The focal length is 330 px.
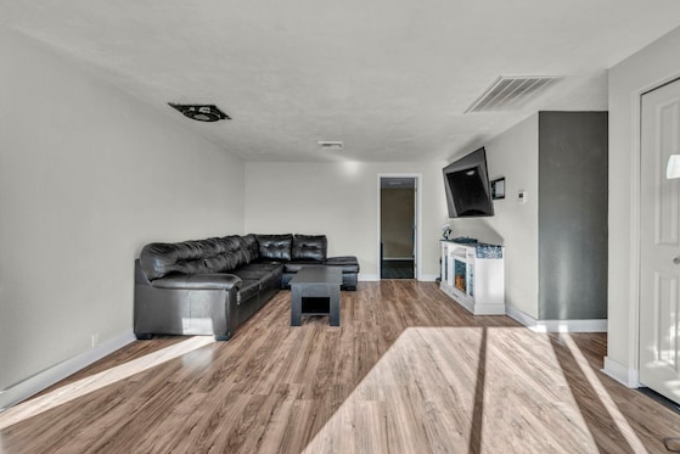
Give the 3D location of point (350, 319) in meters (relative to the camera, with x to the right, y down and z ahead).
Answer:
(0.14, 1.15, 4.10)

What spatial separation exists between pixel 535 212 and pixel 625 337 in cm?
155

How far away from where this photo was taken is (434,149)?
5.52 m

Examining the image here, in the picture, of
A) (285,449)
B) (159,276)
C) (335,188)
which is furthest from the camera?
(335,188)

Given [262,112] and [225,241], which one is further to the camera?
[225,241]

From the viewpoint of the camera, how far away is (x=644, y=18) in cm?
191

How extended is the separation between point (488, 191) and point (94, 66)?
14.8 feet

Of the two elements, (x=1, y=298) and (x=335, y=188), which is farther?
(x=335, y=188)

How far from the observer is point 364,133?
14.8 feet

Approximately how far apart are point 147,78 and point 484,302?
14.8 ft

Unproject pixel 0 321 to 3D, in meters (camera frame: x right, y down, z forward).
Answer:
(-2.16, 0.60, 2.14)

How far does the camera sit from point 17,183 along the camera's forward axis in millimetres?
2228

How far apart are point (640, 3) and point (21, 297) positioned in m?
4.25

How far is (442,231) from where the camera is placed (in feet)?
22.3

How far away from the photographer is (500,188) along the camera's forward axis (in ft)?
14.9

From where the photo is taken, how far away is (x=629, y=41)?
217 centimetres

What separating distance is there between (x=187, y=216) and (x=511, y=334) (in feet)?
13.9

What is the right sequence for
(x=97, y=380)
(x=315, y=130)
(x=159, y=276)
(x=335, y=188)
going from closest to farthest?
(x=97, y=380) < (x=159, y=276) < (x=315, y=130) < (x=335, y=188)

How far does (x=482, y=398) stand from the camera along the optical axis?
2.24 meters

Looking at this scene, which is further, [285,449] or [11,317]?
[11,317]

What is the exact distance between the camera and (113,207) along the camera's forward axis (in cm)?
309

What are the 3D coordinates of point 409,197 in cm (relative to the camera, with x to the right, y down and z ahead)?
(239, -101, 1107)

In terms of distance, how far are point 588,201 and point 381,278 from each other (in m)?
4.28
